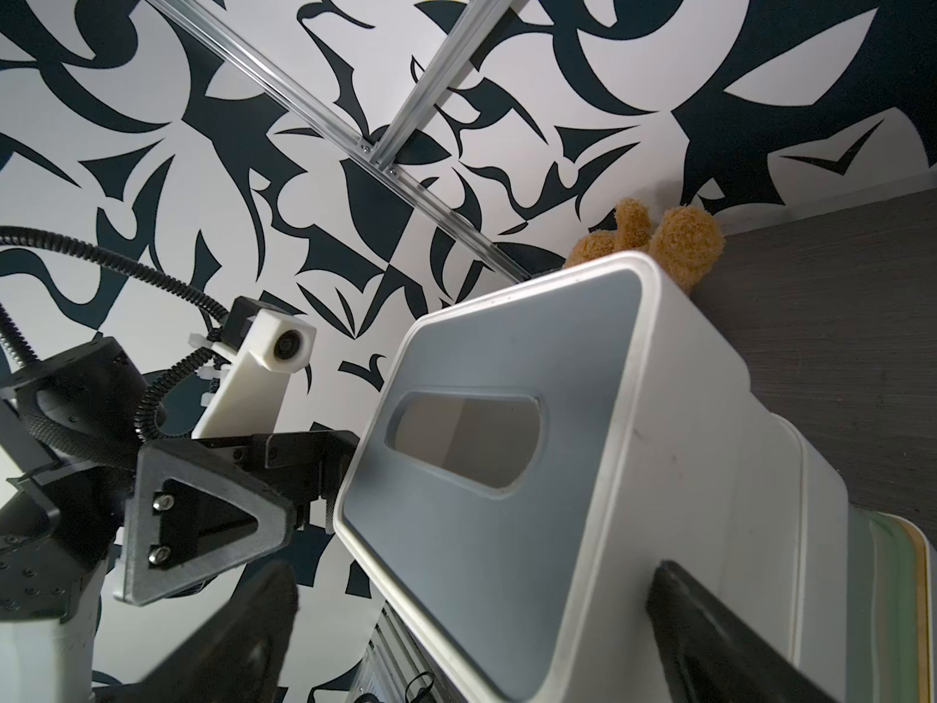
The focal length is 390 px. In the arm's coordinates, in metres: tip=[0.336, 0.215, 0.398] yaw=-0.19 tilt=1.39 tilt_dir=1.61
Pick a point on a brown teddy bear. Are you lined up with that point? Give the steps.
Brown teddy bear: pixel (683, 245)
Going straight down, the gripper lands at: (523, 594)
Error right in the image: about 0.058 m
Error up in the image: about 0.334 m
Image right, in the arm's axes = (cos(yaw), sin(yaw)) = (cos(-0.19), sin(-0.19)) = (0.982, -0.189)
Image up, in the arm's axes = (-sin(yaw), cos(yaw)) = (0.189, 0.982)
Move = error right * image right + error up * image up = 0.058 * (0.982, -0.189) + 0.334 * (0.189, 0.982) = (0.120, 0.317) m
New position = tip + move = (0.336, 0.215) + (0.120, 0.317) = (0.456, 0.532) m
Length of the move = sqrt(0.120^2 + 0.317^2) = 0.339 m
Lined up (within 0.02 m)? 0.339 >= 0.02, so no
